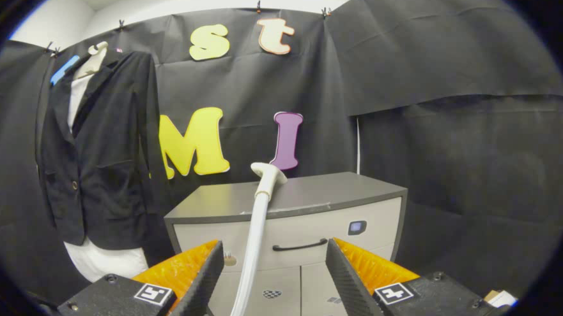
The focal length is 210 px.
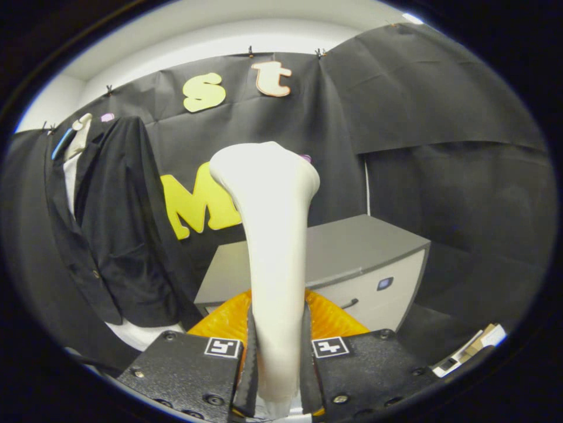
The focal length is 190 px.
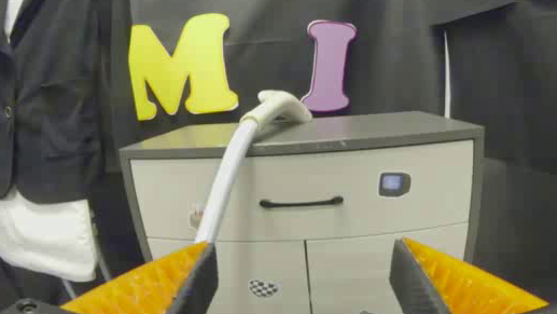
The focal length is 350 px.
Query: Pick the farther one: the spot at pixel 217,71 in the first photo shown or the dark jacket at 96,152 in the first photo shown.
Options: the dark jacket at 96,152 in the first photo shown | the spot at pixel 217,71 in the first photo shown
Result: the spot at pixel 217,71 in the first photo shown
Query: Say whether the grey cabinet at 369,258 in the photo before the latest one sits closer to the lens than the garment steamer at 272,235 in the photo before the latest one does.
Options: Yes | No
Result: No
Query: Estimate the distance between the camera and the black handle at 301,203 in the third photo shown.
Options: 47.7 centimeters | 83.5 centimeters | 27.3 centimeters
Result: 47.7 centimeters
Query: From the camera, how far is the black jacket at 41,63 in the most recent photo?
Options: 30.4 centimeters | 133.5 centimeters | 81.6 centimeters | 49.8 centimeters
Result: 49.8 centimeters
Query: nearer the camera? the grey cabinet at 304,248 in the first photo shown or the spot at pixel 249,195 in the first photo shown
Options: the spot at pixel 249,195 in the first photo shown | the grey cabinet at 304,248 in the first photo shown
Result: the grey cabinet at 304,248 in the first photo shown
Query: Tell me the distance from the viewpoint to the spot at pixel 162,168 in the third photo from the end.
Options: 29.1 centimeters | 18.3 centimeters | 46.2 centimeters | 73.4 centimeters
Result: 46.2 centimeters
